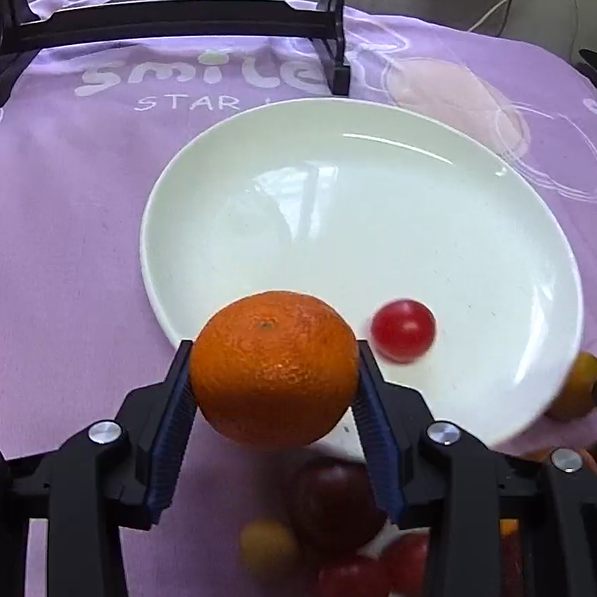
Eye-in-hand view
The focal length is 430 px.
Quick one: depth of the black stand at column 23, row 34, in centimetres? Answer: 35 cm from the camera.
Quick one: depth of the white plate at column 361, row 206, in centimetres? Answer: 27 cm from the camera.
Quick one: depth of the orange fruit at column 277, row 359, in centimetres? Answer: 10 cm from the camera.
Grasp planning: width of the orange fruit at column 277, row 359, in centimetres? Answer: I'd put it at 4 cm.
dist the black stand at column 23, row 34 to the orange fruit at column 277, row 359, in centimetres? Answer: I get 45 cm.
